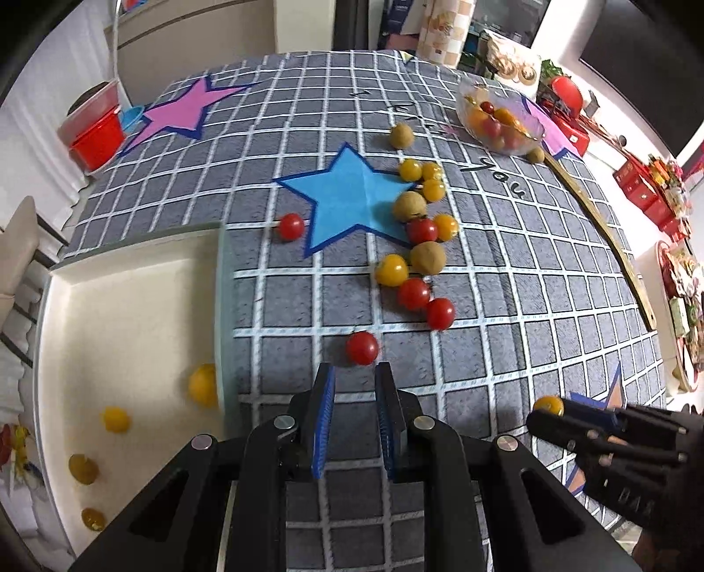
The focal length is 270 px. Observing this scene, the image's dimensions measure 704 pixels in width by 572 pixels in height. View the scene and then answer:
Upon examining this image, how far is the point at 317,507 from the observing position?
0.436 ft

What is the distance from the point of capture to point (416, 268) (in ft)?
0.617

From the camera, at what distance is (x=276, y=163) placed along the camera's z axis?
0.749 ft

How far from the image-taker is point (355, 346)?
0.529 feet

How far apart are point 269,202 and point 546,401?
0.842 ft

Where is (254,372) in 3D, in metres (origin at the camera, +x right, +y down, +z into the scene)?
(-0.064, 0.046, 0.161)

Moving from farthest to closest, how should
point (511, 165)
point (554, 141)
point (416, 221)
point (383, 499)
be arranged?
point (554, 141)
point (511, 165)
point (416, 221)
point (383, 499)

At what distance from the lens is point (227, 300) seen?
157 mm

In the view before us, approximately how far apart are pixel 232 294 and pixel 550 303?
261 millimetres

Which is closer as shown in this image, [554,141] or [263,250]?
[263,250]

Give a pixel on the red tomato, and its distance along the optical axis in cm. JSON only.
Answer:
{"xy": [362, 348], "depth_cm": 16.0}

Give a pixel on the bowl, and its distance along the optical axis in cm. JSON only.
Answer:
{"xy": [500, 119], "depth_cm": 24.8}

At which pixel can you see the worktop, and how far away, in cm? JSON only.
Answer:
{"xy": [550, 282], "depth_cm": 20.8}

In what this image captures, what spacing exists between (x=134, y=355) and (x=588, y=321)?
1.322 ft

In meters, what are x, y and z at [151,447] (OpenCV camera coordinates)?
(-0.141, 0.102, 0.128)

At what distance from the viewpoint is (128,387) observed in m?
0.141

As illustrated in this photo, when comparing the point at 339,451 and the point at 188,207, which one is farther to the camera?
the point at 188,207

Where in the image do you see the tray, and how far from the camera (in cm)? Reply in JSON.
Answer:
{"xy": [123, 317], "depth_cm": 16.0}

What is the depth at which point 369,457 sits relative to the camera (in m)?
0.148

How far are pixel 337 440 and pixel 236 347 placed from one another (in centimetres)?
8.8

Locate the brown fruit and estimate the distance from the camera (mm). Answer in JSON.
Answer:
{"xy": [427, 258], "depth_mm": 181}

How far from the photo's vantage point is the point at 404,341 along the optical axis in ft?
0.582
